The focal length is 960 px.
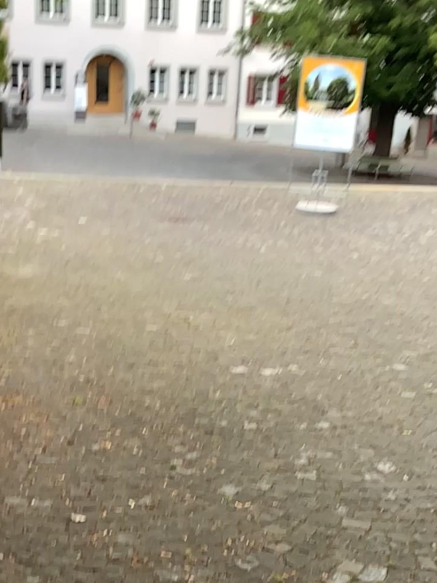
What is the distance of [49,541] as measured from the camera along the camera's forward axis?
3.54 metres

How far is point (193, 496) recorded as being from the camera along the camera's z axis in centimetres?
401

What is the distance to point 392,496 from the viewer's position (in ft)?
13.6

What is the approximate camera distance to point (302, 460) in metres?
4.51

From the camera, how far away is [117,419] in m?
4.93
